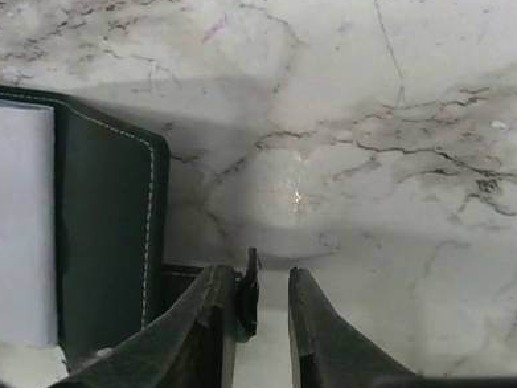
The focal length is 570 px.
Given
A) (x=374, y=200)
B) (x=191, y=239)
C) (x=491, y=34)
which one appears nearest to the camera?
(x=491, y=34)

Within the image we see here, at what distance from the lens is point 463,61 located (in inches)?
6.29

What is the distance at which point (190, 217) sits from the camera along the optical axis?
0.204m

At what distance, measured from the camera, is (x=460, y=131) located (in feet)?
0.540

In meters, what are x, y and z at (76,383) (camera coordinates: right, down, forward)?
(-0.024, 0.025, 0.076)

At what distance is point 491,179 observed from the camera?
165 mm

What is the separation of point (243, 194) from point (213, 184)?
0.011 m

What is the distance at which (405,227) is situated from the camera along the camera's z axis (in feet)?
0.584

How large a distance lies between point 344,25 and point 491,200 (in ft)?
0.220

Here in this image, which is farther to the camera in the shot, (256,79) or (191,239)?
(191,239)

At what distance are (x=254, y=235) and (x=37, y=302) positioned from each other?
0.317 ft

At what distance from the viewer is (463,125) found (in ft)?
0.538

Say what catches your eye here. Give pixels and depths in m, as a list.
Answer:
- card holder (101, 231): 0.197 m

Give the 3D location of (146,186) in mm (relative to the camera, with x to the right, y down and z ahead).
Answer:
(-33, -2, 172)

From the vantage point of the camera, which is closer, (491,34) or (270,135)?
(491,34)

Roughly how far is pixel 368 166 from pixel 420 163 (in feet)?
0.053

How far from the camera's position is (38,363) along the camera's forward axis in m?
0.250

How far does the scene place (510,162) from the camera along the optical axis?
0.532 ft
